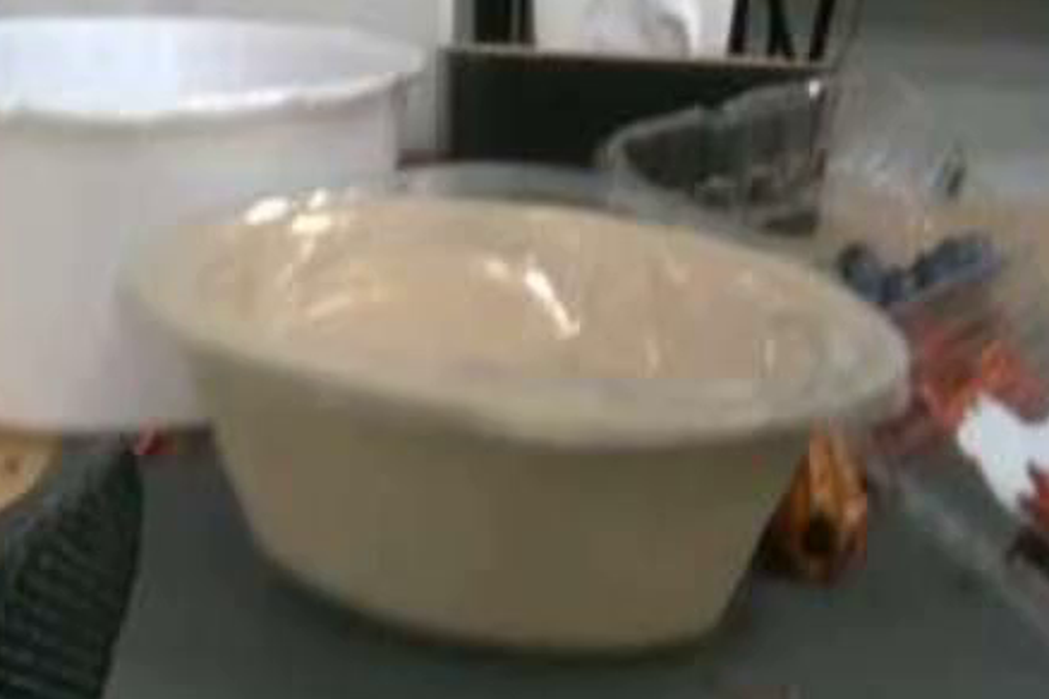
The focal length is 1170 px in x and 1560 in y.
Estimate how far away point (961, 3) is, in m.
2.857
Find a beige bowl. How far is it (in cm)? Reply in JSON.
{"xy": [511, 424], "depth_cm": 25.1}
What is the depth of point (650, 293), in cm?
35.9
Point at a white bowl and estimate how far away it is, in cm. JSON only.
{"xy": [22, 156], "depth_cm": 36.3}
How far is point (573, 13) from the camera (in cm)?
71.6
